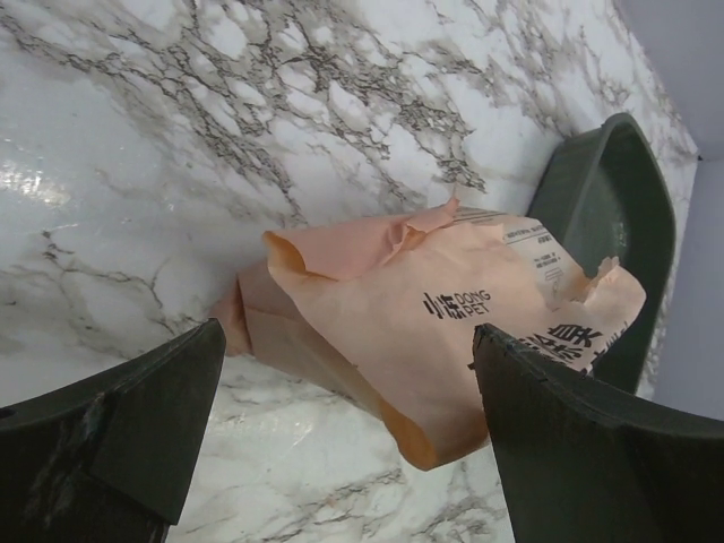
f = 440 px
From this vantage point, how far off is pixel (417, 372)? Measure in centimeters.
15.8 cm
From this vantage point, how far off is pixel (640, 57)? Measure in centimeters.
61.0 cm
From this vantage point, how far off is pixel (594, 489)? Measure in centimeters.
7.2 cm
